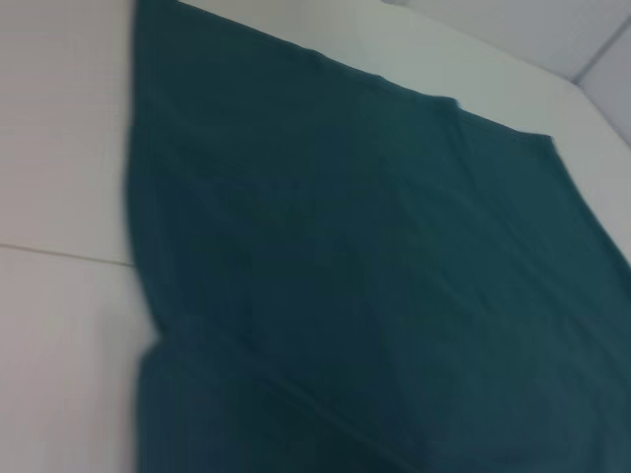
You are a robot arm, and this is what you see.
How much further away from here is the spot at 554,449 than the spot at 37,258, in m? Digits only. 0.083
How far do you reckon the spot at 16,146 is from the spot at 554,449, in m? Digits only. 0.378
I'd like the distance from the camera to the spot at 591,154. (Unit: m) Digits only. 0.849
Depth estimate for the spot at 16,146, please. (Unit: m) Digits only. 0.350
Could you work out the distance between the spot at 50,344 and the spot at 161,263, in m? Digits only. 0.079
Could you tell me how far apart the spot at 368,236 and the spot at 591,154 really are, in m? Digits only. 0.541
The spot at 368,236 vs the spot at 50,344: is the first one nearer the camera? No
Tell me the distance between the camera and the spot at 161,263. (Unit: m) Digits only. 0.339
